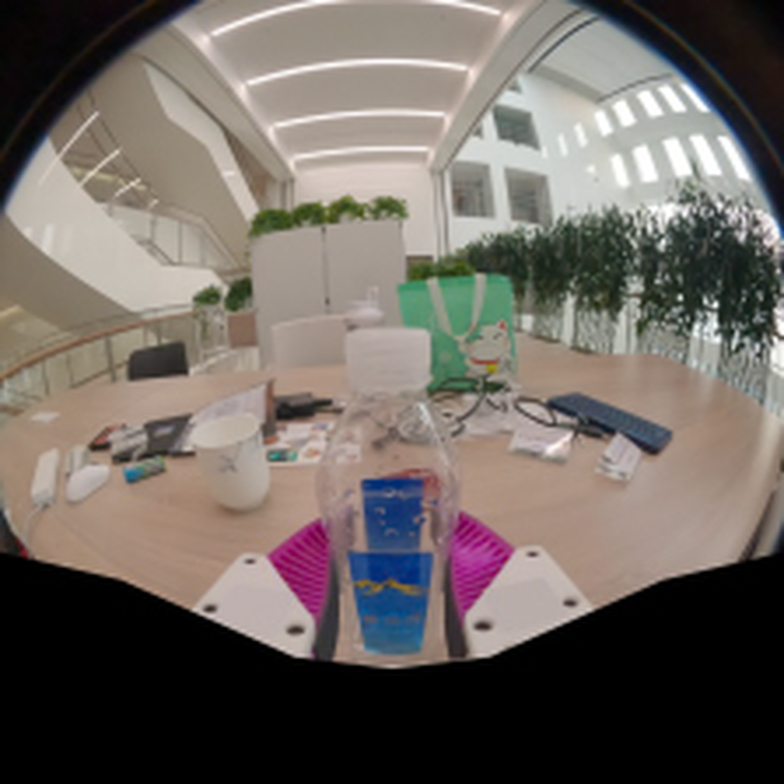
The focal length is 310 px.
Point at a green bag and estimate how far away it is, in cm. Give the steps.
Location: (467, 320)
Edge pixels: (453, 279), (462, 377)
Size in pixels = sqrt((462 - 453)**2 + (377 - 279)**2) = 98 px
Real size ~ 21.7 cm
Depth = focal length * real size / size in pixels = 310 * 21.7 / 98 = 68.6 cm
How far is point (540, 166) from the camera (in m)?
5.018
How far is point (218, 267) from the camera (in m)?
5.606
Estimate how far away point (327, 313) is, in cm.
292.9
